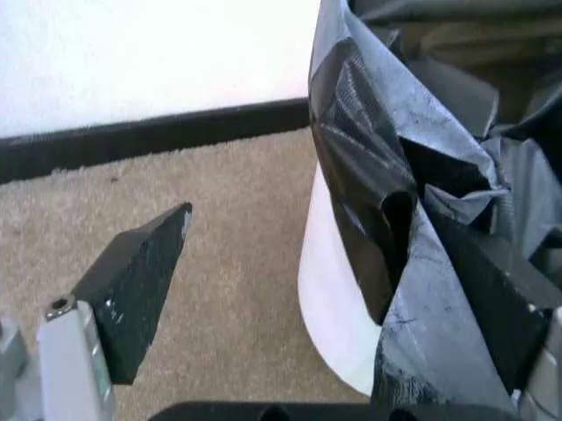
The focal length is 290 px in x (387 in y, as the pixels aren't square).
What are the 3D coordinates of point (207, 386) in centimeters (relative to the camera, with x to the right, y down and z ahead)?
(-8.2, 14.7, 31.7)

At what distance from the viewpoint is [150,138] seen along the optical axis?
460 millimetres

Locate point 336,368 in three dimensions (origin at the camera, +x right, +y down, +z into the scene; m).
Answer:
(0.064, 0.136, 0.328)

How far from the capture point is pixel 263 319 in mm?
369

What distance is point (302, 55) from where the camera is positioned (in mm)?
494

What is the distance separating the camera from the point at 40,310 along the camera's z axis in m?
0.324

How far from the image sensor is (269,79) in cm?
49.5

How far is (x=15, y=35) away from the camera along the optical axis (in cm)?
32.0

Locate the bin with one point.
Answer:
(337, 301)

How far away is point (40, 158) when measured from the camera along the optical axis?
401mm

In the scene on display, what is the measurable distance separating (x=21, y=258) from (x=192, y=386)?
249 millimetres

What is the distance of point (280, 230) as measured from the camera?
0.450 meters

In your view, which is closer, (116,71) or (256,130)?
(116,71)

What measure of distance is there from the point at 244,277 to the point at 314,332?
113 mm

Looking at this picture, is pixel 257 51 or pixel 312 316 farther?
pixel 257 51

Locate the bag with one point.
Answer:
[396, 228]

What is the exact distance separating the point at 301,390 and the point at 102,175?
37.3cm

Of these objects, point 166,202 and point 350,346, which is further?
point 166,202

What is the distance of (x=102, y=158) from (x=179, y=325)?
0.803ft
